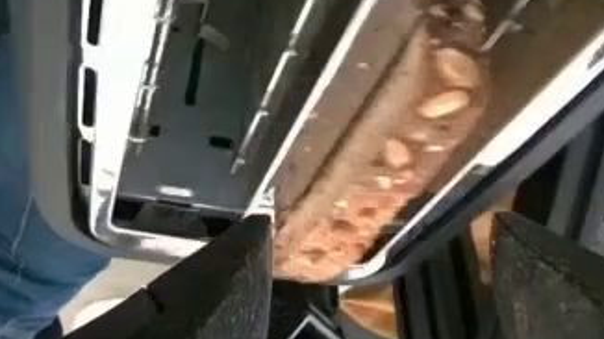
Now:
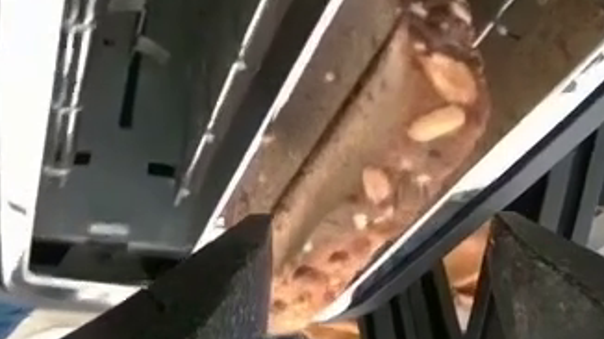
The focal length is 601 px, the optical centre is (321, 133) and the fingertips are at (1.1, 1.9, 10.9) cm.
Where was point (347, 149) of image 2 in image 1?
[376, 124]
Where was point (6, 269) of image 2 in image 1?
[93, 221]
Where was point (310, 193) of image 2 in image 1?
[346, 161]
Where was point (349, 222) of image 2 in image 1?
[375, 183]
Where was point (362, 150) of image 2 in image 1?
[386, 125]
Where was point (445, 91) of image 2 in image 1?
[451, 78]
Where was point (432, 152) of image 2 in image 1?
[442, 127]
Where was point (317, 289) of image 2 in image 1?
[350, 240]
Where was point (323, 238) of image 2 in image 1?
[354, 196]
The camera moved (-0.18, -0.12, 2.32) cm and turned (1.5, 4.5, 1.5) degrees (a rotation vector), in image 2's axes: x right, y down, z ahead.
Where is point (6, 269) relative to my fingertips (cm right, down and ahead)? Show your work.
Match in image 1: (93, 221)
Lens distortion: small
Corrected for the turn = (93, 221) rotated by (-1.5, -4.5, -1.5) degrees = (39, 247)
Shift in x = 39 − 6 = 33 px
Pixels from centre = 39 − 321 = -282 px
Depth = (focal length × move right − pixels from centre × move ahead) ÷ shift = (601 × (-0.18) − (-282) × 2.32) ÷ 33 = (-108.18 − (-654.24)) ÷ 33 = 546.06 ÷ 33 = 16.5 cm
Right of the camera = (x − centre x) × depth ÷ focal length = (6 − 321) × 16.5 ÷ 601 = -8.6 cm
Down from the camera = (y − centre y) × depth ÷ focal length = (269 − 133) × 16.5 ÷ 601 = 3.7 cm
Offset = (right, down, depth) − fingertips = (-8.6, 3.7, 16.5) − (1.1, 1.9, 10.9) = (-9.7, 1.8, 5.6) cm
Between the fingers? no
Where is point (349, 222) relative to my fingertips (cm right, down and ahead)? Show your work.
Match in image 1: (375, 183)
Lens distortion: small, but the point shifts too little to triangulate reliably
Depth by eye ≈ 13.0 cm
Right of the camera = (x − centre x) × depth ÷ focal length = (349 − 321) × 13.0 ÷ 601 = 0.6 cm
Down from the camera = (y − centre y) × depth ÷ focal length = (222 − 133) × 13.0 ÷ 601 = 1.9 cm
Offset = (right, down, depth) − fingertips = (0.6, 1.9, 13.0) − (1.1, 1.9, 10.9) = (-0.5, 0.0, 2.1) cm
Between the fingers? no
